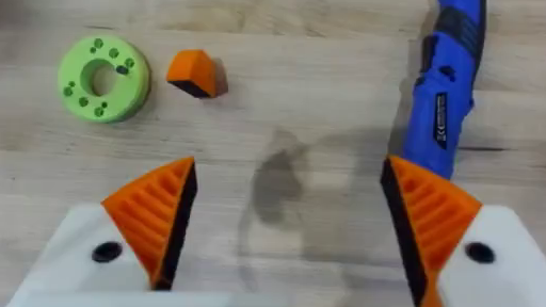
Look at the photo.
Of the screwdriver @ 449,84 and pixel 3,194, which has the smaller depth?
screwdriver @ 449,84
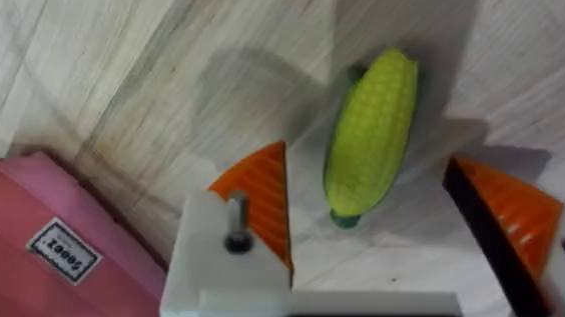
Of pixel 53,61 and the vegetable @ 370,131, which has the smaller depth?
vegetable @ 370,131
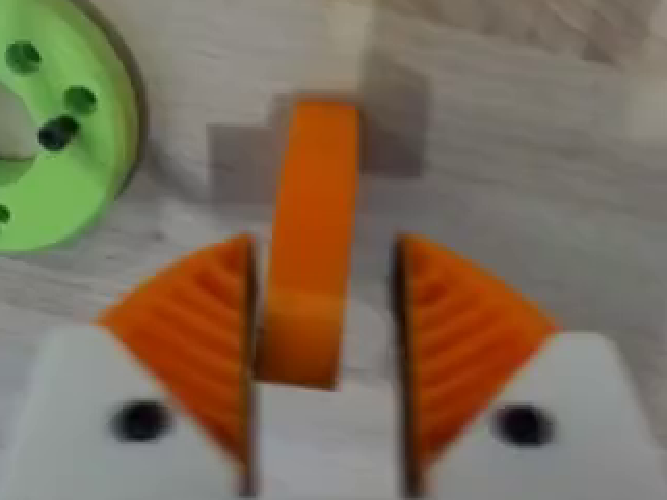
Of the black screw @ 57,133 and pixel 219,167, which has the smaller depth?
black screw @ 57,133
